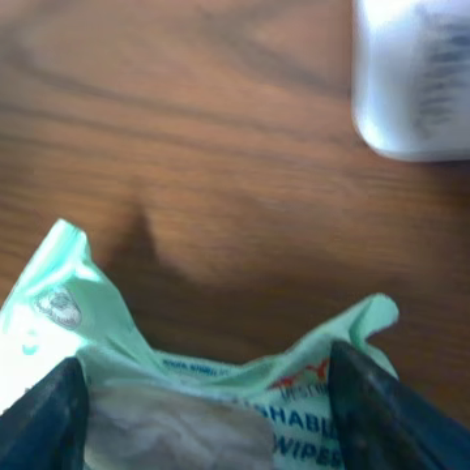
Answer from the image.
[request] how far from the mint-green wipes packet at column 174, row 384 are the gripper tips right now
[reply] 6 mm
